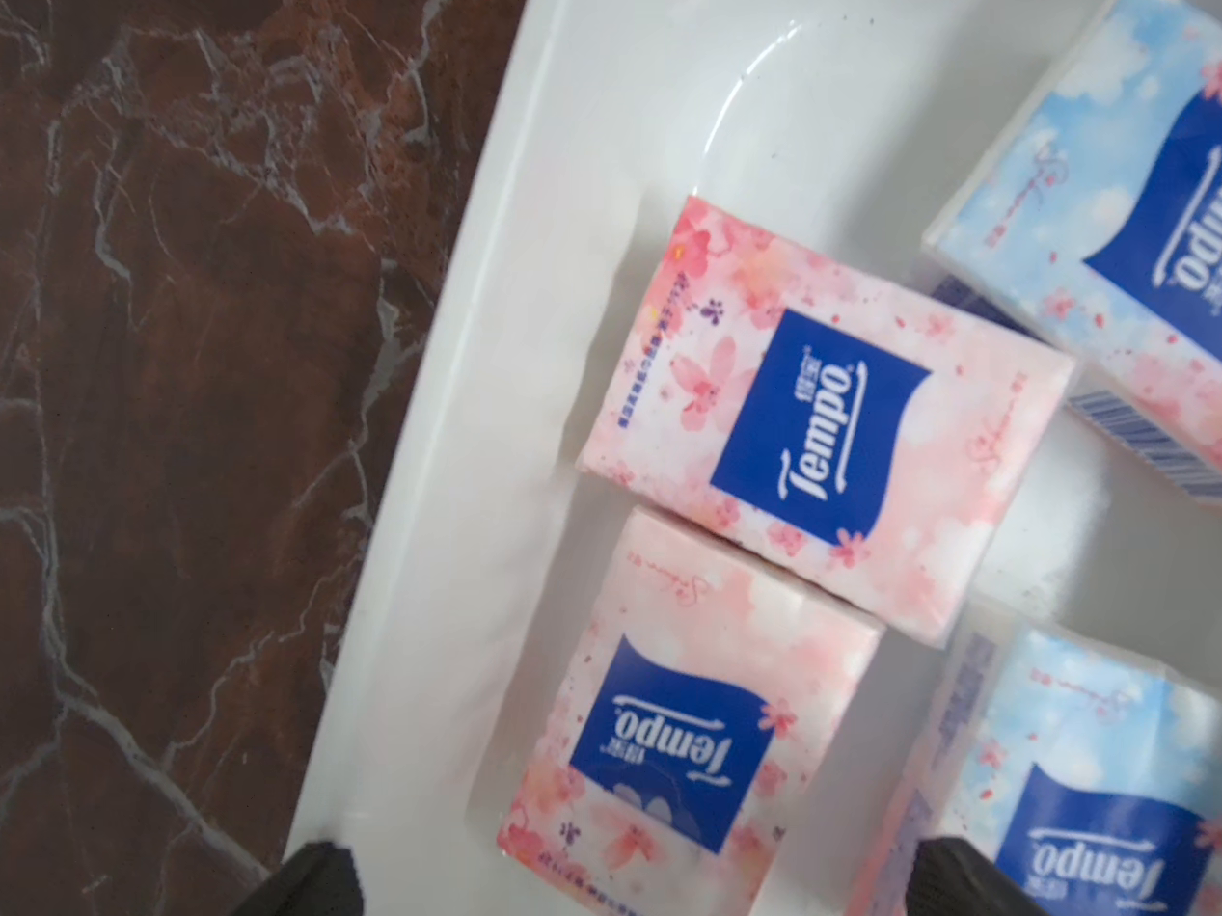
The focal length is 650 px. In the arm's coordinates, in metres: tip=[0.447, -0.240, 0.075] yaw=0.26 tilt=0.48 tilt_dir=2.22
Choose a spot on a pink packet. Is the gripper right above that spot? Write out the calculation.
Pink packet: at (721, 660)
Going straight down, the gripper lands at: (661, 783)
Gap right in the image ≈ 0.011 m
Gap up in the image ≈ 0.023 m
Image right, in the arm's axes = (cos(yaw), sin(yaw)) = (cos(0.26), sin(0.26)) = (0.966, 0.257)
Image up, in the arm's axes = (-sin(yaw), cos(yaw)) = (-0.257, 0.966)
Move = gap right · image right + gap up · image up = 0.011 · (0.966, 0.257) + 0.023 · (-0.257, 0.966) = (0.005, 0.025) m
New position = tip + move = (0.447, -0.240) + (0.005, 0.025) = (0.452, -0.215) m
Length of the move = √(0.005² + 0.025²) = 0.025 m
Lined up (within 0.02 m)? 0.025 ≥ 0.02, so no
